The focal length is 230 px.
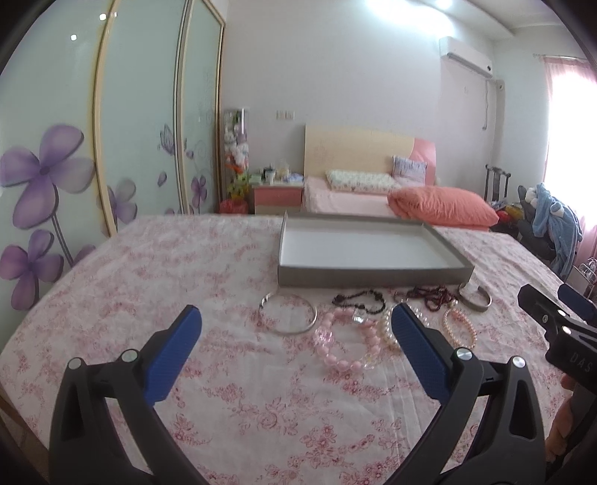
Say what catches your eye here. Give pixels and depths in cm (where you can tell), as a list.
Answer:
- pink bead bracelet [347,343]
- grey tray [373,276]: 29.8 cm
- thin silver hoop bangle [289,313]
- floral bedsheet [149,268]: 32.2 cm
- black bead string [359,300]

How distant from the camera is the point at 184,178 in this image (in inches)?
56.23

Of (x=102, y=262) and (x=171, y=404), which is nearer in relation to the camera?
(x=171, y=404)

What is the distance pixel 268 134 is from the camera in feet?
6.879

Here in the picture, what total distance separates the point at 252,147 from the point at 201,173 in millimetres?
644

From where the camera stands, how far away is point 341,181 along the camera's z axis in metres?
1.865

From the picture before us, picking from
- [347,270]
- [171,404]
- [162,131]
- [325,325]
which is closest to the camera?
[171,404]

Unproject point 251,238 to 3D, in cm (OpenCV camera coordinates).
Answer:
(-8.9, -1.1, 43.4)

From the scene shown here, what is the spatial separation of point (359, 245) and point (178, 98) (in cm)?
152.0

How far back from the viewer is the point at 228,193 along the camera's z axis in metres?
2.163

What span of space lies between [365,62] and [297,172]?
4.748 ft

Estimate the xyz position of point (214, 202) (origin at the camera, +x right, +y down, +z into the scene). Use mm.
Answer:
(-831, -415, 2160)

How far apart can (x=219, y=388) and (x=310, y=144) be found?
7.270 ft

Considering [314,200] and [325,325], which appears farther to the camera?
[314,200]

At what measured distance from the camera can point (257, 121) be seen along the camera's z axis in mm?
2029

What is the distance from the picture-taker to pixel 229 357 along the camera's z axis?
0.200m

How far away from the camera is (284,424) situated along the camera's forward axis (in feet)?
0.465

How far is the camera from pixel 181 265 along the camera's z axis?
13.28 inches
